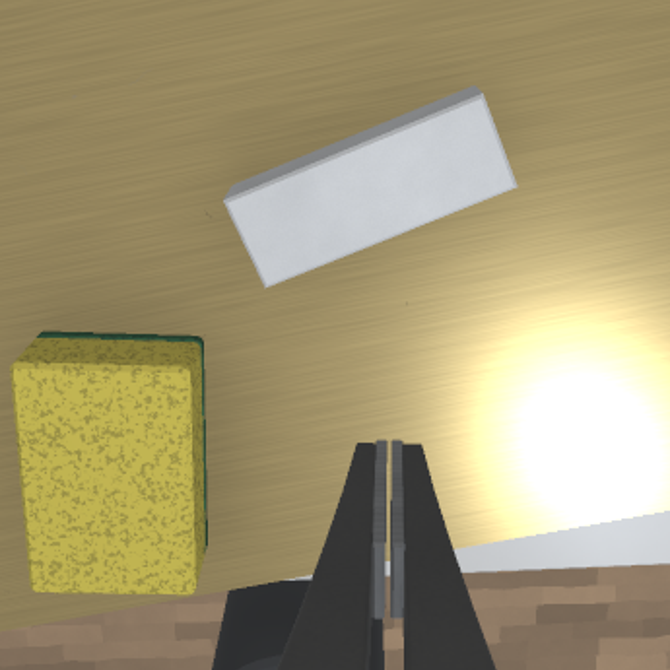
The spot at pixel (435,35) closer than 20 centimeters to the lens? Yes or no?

no

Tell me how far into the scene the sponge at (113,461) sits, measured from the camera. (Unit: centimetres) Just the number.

37.2

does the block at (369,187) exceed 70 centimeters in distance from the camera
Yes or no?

no

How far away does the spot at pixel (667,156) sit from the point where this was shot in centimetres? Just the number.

35.1

